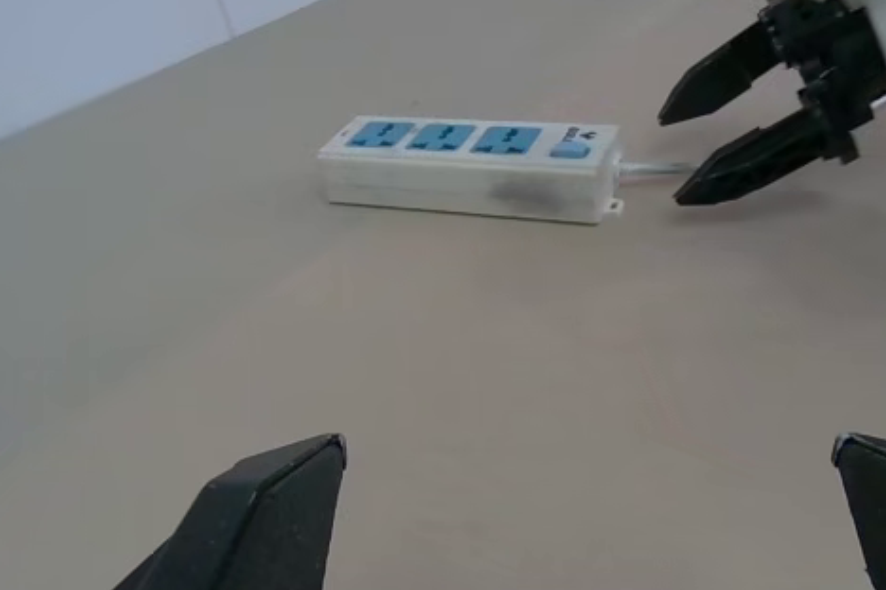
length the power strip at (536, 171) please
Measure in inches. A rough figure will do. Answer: approximately 7 in
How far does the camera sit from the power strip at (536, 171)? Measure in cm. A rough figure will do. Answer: approximately 38 cm
